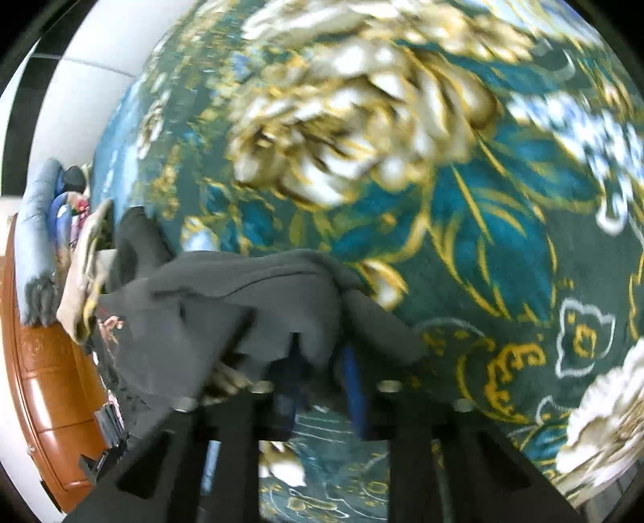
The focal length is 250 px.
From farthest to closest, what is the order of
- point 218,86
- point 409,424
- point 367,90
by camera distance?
point 218,86, point 367,90, point 409,424

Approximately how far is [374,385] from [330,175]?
0.135 metres

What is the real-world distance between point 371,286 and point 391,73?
16.0cm

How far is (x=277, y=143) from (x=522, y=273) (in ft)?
0.652

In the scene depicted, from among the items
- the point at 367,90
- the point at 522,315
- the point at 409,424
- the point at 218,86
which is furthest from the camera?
the point at 218,86

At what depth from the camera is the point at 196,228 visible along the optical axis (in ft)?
0.799

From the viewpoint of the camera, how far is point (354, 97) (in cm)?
14.8

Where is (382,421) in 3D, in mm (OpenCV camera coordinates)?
(19, 46, 66)

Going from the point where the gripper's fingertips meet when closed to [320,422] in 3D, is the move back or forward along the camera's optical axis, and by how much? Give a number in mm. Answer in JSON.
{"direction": "forward", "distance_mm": 38}

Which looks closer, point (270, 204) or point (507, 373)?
point (507, 373)

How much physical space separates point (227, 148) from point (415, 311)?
0.752ft

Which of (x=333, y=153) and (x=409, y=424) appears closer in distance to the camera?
(x=409, y=424)

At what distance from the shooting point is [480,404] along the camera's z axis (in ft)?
0.365

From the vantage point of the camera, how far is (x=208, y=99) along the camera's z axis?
0.242m

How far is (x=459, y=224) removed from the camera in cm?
12.1

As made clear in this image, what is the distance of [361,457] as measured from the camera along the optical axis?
150 mm

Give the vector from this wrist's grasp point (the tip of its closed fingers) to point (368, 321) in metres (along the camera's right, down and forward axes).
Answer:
(0.025, -0.012, 0.003)

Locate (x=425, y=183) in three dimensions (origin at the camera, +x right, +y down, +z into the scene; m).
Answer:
(0.062, -0.055, 0.130)

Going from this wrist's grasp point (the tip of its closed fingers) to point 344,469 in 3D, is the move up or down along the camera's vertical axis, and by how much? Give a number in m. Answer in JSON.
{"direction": "down", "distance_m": 0.124}

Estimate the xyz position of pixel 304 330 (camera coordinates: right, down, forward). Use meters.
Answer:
(-0.008, 0.026, 0.117)

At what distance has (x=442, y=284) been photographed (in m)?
0.126

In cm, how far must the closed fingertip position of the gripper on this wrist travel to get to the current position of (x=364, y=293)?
4.2

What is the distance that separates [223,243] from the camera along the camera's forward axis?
0.216 metres

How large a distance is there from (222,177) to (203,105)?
0.152 meters

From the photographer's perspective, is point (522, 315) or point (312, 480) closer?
point (522, 315)

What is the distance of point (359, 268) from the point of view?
0.501ft

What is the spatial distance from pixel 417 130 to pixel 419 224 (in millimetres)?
64
